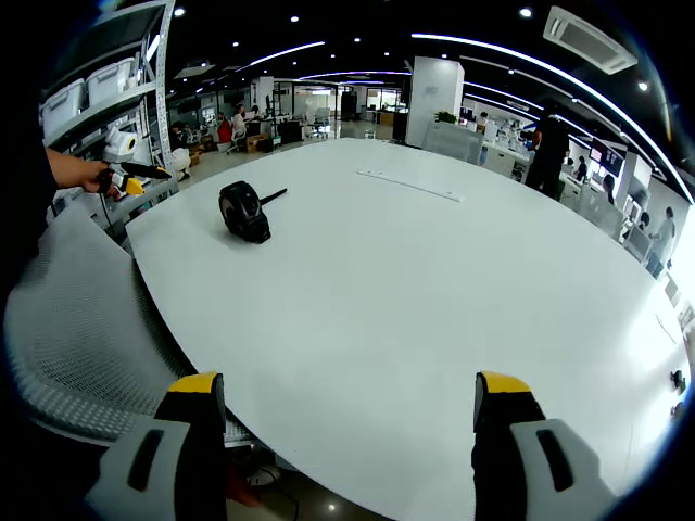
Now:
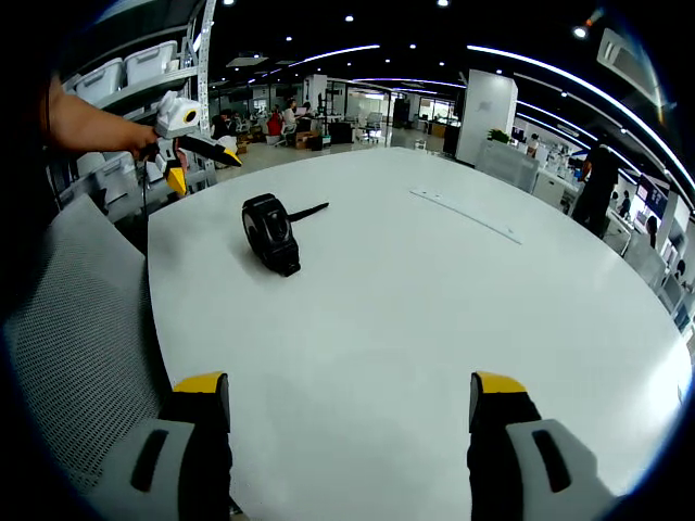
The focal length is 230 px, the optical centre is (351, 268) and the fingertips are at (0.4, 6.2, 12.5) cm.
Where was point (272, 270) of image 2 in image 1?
[246, 241]
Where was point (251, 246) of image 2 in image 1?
[227, 226]
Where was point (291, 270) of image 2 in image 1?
[264, 238]
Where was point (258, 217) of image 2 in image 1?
[235, 198]
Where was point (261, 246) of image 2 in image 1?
[237, 221]
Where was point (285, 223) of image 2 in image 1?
[256, 201]
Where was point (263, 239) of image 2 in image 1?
[240, 214]
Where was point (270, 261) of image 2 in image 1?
[246, 231]
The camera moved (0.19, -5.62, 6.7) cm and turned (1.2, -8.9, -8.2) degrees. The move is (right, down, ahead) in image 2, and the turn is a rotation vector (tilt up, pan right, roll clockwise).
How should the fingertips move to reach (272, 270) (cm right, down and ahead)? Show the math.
In image 1: (246, 241)
Lens distortion: too large to triangulate
Estimated depth ≈ 28.7 cm
Right of the camera ≈ -10.4 cm
Down from the camera ≈ 0.3 cm
From the fingertips = (right, down, depth) − fingertips = (-10.4, 0.3, 28.7) − (0.4, 6.2, 12.5) = (-10.8, -5.9, 16.2) cm
Between the fingers? no
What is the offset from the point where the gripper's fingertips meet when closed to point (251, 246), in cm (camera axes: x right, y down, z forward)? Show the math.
In image 1: (227, 226)
Lens distortion: too large to triangulate
Estimated depth ≈ 30.9 cm
Right of the camera ≈ -14.5 cm
Down from the camera ≈ -3.1 cm
From the fingertips = (right, down, depth) − fingertips = (-14.5, -3.1, 30.9) − (0.4, 6.2, 12.5) = (-14.9, -9.3, 18.4) cm
Between the fingers? no
